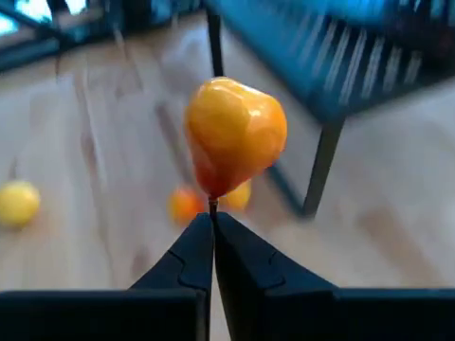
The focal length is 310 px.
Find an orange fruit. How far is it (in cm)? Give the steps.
Pixel: (234, 115)
Edges: (192, 153), (276, 99)
Span in the image = √((276 - 192)² + (153 - 99)²) = 100 px
Physical span ≈ 3.1 cm
Depth = focal length · physical span / span in the image = 310 · 3.1 / 100 = 9.6 cm
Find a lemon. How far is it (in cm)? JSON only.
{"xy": [13, 205], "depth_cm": 30.9}
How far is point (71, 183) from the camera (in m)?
0.361
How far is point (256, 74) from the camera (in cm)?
43.5
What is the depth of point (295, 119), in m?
0.372
